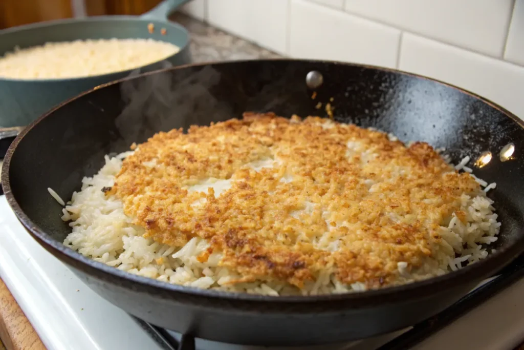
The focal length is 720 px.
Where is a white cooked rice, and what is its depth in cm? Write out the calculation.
Position in the image: (188, 271)
Opposite edges: (65, 240), (493, 249)
Size in pixels = √((493 − 65)² + (249 − 240)²) = 428 px
Physical size ≈ 22.4 cm
Distance from the camera = focal length × physical size ÷ size in pixels = 720 × 22.4 ÷ 428 = 37.7 cm
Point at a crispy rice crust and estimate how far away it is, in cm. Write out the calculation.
Position in the image: (300, 215)
Opposite edges: (116, 183), (460, 215)
Size in pixels = √((460 − 116)² + (215 − 183)²) = 345 px
Physical size ≈ 19.1 cm
Distance from the camera = focal length × physical size ÷ size in pixels = 720 × 19.1 ÷ 345 = 39.9 cm
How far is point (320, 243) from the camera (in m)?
0.364
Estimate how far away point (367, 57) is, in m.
0.540
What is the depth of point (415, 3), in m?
0.487
